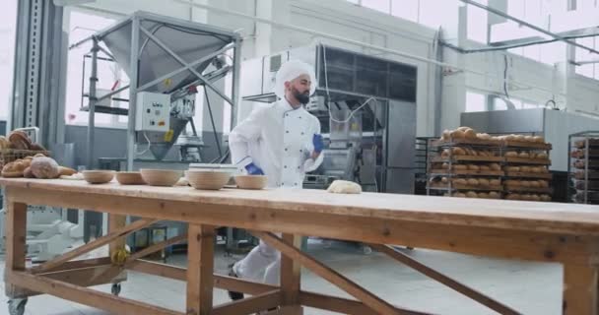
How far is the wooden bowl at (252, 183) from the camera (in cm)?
206.8
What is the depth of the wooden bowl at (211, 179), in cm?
191.5
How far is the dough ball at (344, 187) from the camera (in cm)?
200.6
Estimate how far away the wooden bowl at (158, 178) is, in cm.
213.9
